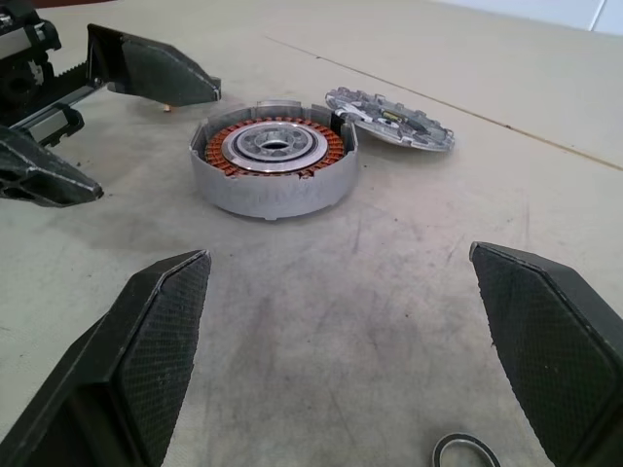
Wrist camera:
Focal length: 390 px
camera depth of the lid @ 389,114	24 centimeters
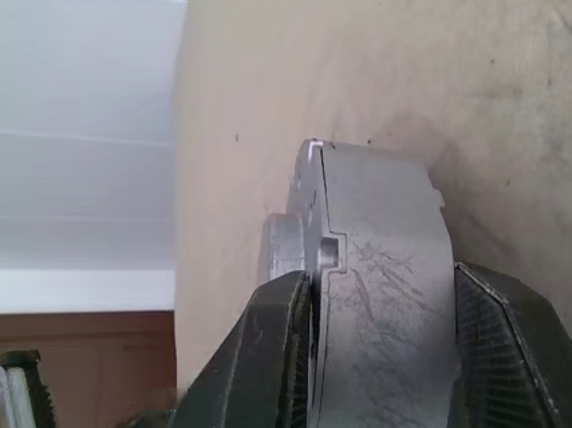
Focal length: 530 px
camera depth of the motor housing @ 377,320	9 centimeters
